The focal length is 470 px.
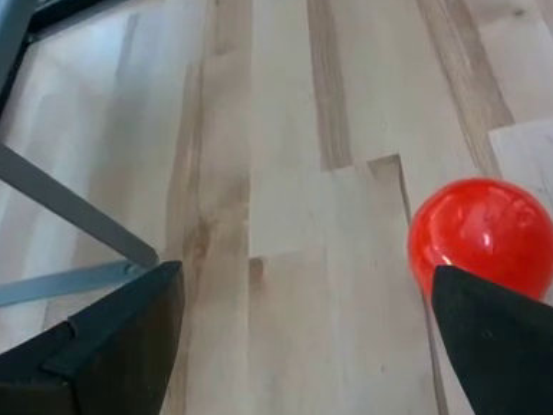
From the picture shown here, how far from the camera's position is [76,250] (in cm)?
31.0

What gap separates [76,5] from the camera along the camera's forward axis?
1.552 feet

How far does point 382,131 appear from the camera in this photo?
25.7 centimetres

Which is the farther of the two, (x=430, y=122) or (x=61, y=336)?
(x=430, y=122)

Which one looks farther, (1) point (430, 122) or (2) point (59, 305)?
(2) point (59, 305)

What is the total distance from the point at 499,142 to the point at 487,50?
6.1cm

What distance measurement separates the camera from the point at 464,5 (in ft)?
0.907

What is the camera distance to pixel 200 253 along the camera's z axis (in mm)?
267

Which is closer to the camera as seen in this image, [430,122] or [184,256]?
[430,122]

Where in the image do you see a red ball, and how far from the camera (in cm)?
(481, 239), 16.7 cm

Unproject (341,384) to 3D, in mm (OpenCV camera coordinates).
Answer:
(28, 77, 203)

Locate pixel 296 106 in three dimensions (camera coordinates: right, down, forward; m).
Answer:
(0.012, -0.063, 0.292)

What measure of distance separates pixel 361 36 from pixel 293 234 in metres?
0.141

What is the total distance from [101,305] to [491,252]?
13.5 centimetres

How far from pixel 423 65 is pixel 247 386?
0.652 feet

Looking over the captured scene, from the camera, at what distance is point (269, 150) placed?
0.930 feet

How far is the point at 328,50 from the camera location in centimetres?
30.4

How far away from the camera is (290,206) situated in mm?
257
